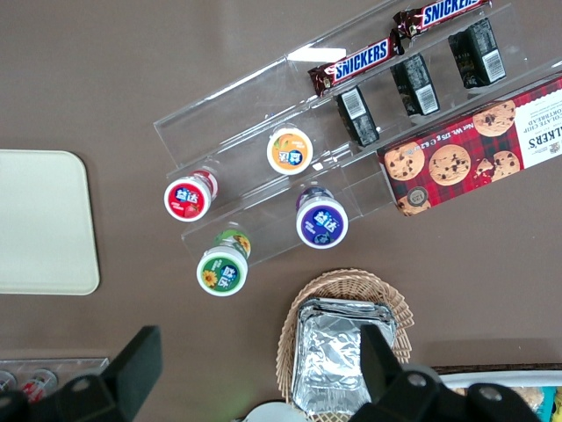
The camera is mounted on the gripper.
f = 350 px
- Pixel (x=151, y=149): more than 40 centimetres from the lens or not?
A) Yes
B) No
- A) Yes
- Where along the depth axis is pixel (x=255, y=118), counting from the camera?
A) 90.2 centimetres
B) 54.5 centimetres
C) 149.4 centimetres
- B) 54.5 centimetres
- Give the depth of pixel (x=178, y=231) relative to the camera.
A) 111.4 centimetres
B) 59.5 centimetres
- B) 59.5 centimetres
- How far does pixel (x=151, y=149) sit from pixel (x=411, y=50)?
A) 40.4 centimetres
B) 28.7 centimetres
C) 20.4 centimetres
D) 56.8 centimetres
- A) 40.4 centimetres
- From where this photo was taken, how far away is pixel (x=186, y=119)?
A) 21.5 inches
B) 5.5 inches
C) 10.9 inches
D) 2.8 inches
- A) 21.5 inches
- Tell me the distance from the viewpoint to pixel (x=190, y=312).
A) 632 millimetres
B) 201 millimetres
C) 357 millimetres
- A) 632 millimetres
